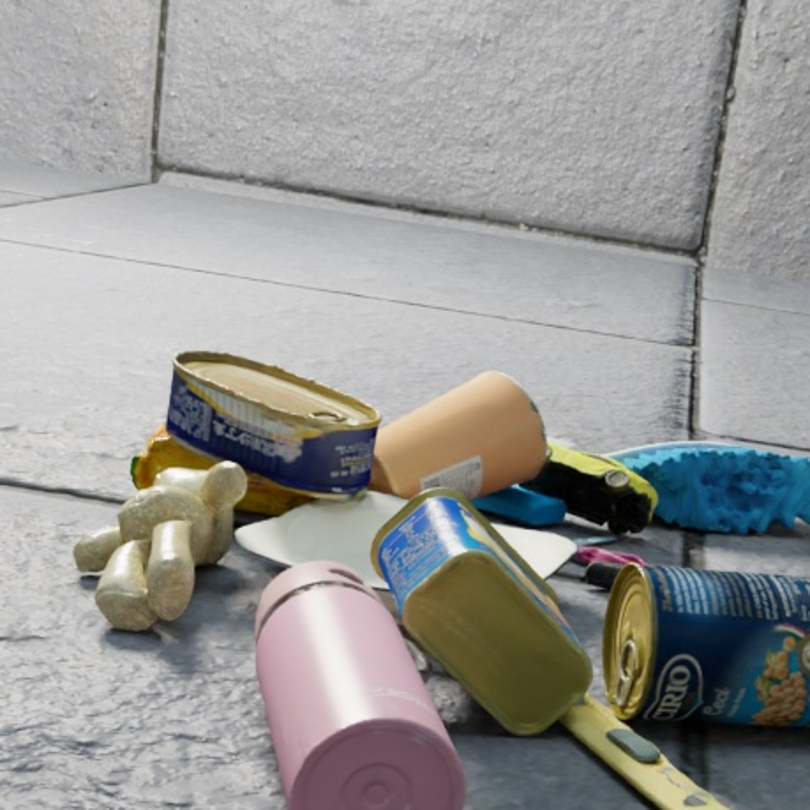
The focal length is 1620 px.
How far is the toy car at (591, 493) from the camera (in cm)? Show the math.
Opposite edges: (543, 463), (651, 516)
True span ≈ 8.1 cm
Span in the image = √((651 − 543)² + (516 − 463)²) = 120 px
Depth = focal length × true span ÷ span in the image = 1620 × 8.1 ÷ 120 = 109.3 cm
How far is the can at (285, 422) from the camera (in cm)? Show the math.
Opposite edges: (170, 386), (372, 462)
True span ≈ 13.1 cm
Span in the image = √((372 − 170)² + (462 − 386)²) = 216 px
Depth = focal length × true span ÷ span in the image = 1620 × 13.1 ÷ 216 = 98.2 cm
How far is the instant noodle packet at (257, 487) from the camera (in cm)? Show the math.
Opposite edges: (152, 434), (301, 505)
True span ≈ 10.7 cm
Span in the image = √((301 − 152)² + (505 − 434)²) = 165 px
Depth = focal length × true span ÷ span in the image = 1620 × 10.7 ÷ 165 = 105.1 cm
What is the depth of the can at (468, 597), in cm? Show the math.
Opposite edges: (388, 519), (575, 705)
True span ≈ 12.3 cm
Span in the image = √((575 − 388)² + (705 − 519)²) = 264 px
Depth = focal length × true span ÷ span in the image = 1620 × 12.3 ÷ 264 = 75.5 cm
